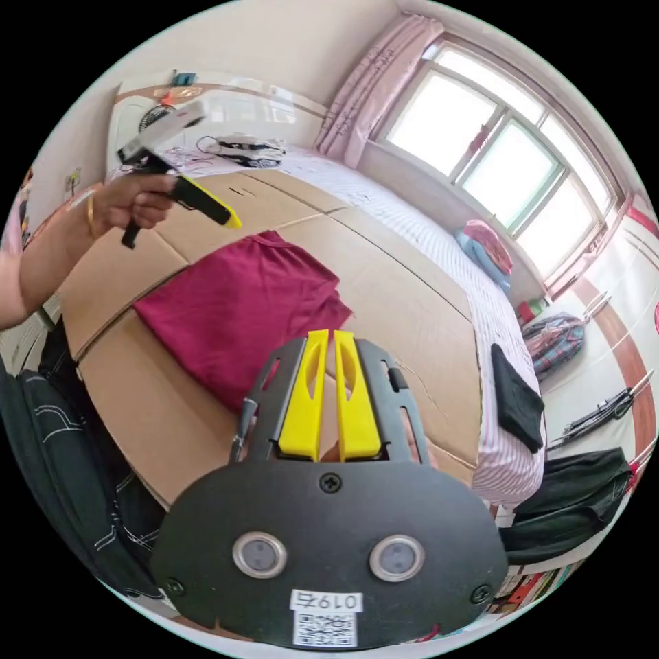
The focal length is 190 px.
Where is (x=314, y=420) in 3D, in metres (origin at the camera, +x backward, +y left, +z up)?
(-0.068, 0.006, -0.032)

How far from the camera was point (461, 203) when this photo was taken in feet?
4.921

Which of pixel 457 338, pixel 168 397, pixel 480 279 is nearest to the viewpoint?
pixel 168 397

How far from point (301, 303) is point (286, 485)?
0.862 feet

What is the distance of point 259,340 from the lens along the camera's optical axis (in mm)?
240

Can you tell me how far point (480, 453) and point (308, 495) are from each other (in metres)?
0.471

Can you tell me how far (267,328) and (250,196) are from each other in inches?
20.84

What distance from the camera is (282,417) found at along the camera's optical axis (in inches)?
2.68

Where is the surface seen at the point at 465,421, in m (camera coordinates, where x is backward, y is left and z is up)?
(-0.319, -0.281, -0.179)

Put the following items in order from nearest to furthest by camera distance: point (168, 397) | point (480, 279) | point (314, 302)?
point (168, 397) < point (314, 302) < point (480, 279)

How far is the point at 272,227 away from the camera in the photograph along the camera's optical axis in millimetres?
430

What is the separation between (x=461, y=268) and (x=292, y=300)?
4.017 feet

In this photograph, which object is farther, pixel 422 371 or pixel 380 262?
pixel 380 262

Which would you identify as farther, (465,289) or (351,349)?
(465,289)

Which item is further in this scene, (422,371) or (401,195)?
(401,195)

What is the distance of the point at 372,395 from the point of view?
0.253 ft

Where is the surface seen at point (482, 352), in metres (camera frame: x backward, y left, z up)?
(-0.512, -0.500, -0.057)

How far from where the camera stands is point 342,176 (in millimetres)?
1243

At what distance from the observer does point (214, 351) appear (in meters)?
0.209

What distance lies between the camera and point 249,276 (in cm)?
27.8

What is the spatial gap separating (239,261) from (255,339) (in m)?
0.144

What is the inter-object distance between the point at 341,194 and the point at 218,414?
1.140 m

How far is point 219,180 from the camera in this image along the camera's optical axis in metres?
0.515
